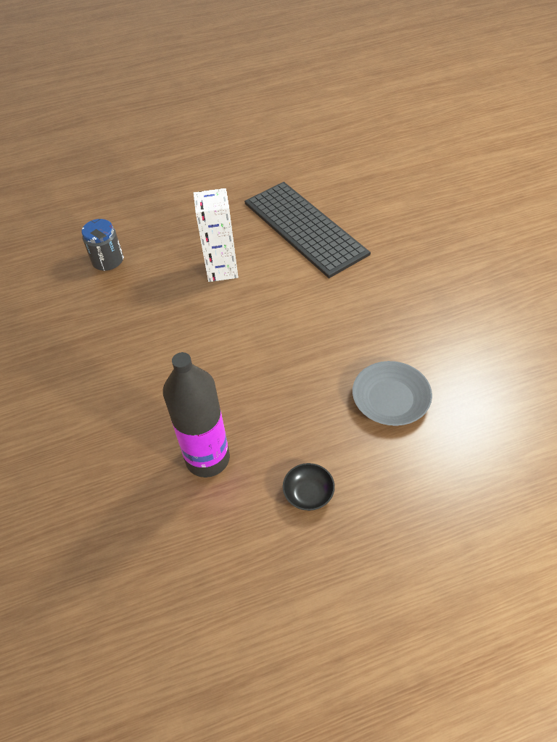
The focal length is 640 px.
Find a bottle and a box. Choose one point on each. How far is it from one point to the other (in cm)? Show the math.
Bottle: pixel (196, 417), depth ≈ 106.7 cm
Box: pixel (216, 234), depth ≈ 143.6 cm
Difference across the image ≈ 38.3 cm
Depth difference = 143.6 - 106.7 = 36.9 cm
Distance = √(difference across the image² + depth difference²) = √(38.3² + 36.9²) = 53.2 cm
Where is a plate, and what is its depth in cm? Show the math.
Position in the image: (392, 393)
Opposite edges: (352, 393), (431, 393)
Span in the image = 431 - 352 = 79 px
Actual span ≈ 15.9 cm
Depth = focal length × actual span / span in the image = 640 × 15.9 / 79 = 128.8 cm
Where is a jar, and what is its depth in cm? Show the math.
Position in the image: (102, 244)
Opposite edges: (94, 219), (110, 269)
Span in the image = √((110 - 94)² + (269 - 219)²) = 52 px
Actual span ≈ 12.2 cm
Depth = focal length × actual span / span in the image = 640 × 12.2 / 52 = 150.2 cm
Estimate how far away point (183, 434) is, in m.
1.114
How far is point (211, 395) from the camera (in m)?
1.059
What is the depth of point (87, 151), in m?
1.896
